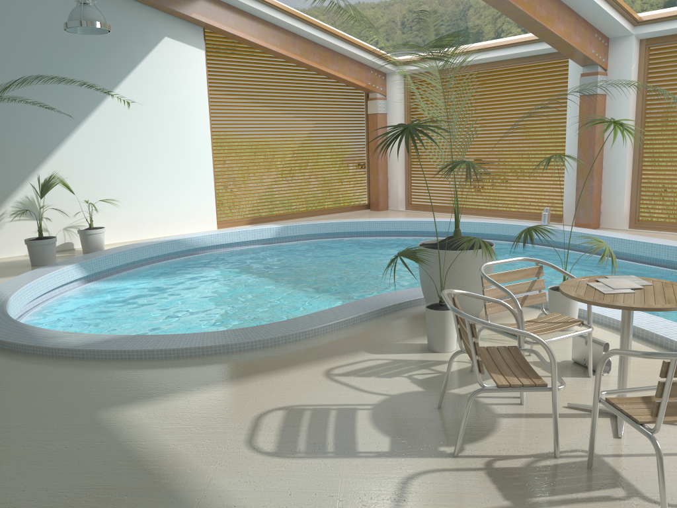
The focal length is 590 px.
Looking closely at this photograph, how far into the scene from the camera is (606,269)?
8.00 m

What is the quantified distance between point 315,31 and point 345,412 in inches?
372

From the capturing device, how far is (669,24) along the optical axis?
8676 mm

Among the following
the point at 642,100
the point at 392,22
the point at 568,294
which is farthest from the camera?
the point at 392,22

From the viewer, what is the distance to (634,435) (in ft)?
9.97

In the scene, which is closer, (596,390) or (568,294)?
(596,390)

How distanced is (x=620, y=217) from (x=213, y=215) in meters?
7.13

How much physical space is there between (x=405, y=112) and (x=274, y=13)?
150 inches

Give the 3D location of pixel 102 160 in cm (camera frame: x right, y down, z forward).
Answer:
(-386, -153, 960)

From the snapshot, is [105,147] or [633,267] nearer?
[633,267]

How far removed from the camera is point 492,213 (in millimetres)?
11764

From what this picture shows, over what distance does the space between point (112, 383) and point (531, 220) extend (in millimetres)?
8973

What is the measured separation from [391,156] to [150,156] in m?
5.51

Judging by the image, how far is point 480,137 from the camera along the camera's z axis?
12.0m

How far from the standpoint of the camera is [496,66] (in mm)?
11214

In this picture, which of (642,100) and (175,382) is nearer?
(175,382)

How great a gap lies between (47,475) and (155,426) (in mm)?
615

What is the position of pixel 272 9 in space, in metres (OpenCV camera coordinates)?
(-1.20, -4.42, 10.61)

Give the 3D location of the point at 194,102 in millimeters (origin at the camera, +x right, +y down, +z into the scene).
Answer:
(-2583, -2714, 10533)

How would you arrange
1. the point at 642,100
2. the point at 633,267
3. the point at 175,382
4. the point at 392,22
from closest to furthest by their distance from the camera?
the point at 175,382
the point at 633,267
the point at 642,100
the point at 392,22

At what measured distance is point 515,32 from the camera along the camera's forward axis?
54.8 ft

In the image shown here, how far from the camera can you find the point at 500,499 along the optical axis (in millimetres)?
2535

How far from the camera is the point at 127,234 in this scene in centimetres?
1001
